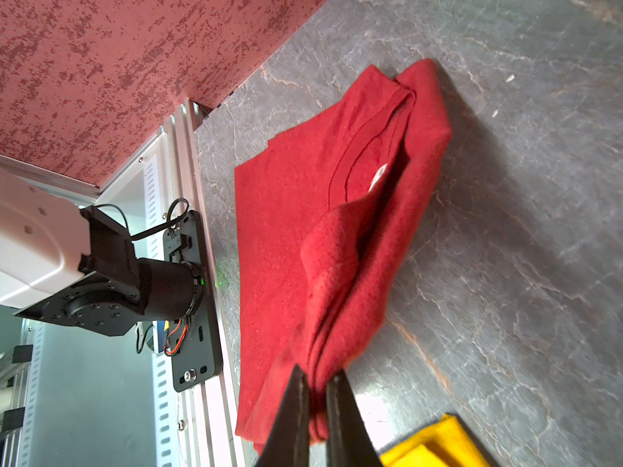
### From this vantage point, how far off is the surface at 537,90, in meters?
0.192 m

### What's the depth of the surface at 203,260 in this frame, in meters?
0.332 m

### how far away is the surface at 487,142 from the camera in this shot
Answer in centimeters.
20.2 cm

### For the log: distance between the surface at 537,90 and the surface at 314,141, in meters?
0.185 m

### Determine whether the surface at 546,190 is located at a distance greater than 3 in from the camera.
yes

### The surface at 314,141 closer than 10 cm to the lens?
no

